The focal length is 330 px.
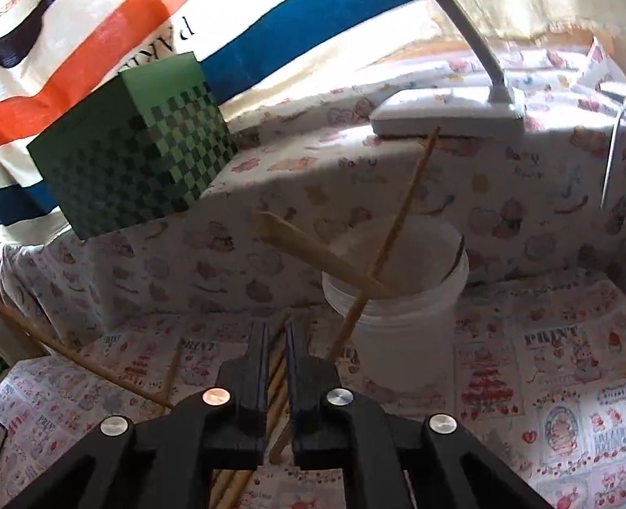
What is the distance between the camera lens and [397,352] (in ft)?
0.679

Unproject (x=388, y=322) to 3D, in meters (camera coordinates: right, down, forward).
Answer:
(0.043, 0.038, 0.182)

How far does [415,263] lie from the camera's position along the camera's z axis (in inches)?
9.58

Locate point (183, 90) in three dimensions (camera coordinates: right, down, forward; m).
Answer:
(-0.121, -0.157, 0.273)

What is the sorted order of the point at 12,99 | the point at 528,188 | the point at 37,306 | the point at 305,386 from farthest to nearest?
the point at 37,306 → the point at 12,99 → the point at 528,188 → the point at 305,386

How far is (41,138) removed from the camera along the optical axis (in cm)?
23.6

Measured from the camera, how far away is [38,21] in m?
0.216

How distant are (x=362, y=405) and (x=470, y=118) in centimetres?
21.2

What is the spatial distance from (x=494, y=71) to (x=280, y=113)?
22.7cm

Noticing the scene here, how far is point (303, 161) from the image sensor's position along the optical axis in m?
0.274

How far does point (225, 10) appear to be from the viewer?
28.5cm

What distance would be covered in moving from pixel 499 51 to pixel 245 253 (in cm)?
35.7

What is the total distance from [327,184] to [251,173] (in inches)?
3.06

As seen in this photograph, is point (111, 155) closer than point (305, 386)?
No

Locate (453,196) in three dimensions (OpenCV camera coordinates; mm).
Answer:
(113, -45, 247)

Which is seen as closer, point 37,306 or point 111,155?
point 111,155

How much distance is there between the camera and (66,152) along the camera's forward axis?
243 mm

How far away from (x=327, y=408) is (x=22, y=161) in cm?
48.3

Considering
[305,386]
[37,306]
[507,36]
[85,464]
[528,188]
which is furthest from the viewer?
[37,306]

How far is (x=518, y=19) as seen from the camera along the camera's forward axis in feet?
0.490

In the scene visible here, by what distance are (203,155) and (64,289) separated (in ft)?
1.192

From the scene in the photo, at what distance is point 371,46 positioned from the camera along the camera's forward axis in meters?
0.282
